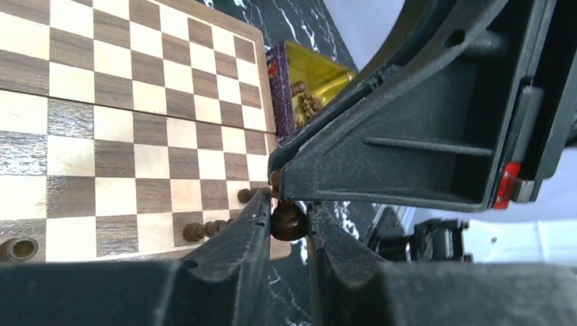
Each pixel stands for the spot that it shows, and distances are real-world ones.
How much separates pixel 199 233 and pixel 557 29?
0.887 ft

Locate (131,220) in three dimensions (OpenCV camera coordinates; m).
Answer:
(-0.124, 0.045, 0.272)

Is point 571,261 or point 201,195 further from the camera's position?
point 571,261

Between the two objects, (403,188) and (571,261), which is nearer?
(403,188)

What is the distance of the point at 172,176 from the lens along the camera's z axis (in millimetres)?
307

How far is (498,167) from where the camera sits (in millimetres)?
128

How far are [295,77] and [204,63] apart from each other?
0.595 feet

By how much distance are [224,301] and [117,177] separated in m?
0.26

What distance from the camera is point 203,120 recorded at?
0.34 metres

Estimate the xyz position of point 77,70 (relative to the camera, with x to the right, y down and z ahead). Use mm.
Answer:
(-166, -73, 268)

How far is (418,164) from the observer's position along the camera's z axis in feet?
0.44

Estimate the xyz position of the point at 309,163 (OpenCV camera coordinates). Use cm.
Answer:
(0.7, 0.0, 12.2)

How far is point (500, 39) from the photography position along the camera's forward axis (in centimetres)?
11.8

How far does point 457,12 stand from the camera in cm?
12.4

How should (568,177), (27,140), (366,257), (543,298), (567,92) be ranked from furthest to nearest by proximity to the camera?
(568,177)
(27,140)
(567,92)
(366,257)
(543,298)

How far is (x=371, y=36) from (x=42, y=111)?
0.58 m

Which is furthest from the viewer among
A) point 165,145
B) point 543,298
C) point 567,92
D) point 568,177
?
point 568,177

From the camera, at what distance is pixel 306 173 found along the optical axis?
123 mm

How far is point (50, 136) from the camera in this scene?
0.801 feet

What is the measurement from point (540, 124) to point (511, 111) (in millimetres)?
13

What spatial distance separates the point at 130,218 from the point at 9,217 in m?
0.08

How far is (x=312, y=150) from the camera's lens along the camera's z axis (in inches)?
4.79

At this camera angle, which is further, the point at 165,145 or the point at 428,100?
the point at 165,145
